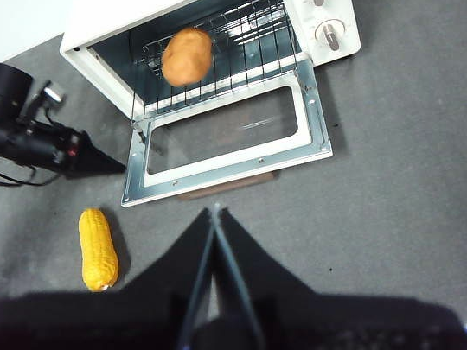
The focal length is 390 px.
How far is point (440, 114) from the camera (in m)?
0.461
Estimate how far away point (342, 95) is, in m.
0.533
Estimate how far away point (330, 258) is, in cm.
42.7
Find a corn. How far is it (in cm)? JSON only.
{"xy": [100, 263], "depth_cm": 50.5}
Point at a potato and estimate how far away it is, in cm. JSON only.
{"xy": [187, 55], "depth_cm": 51.1}
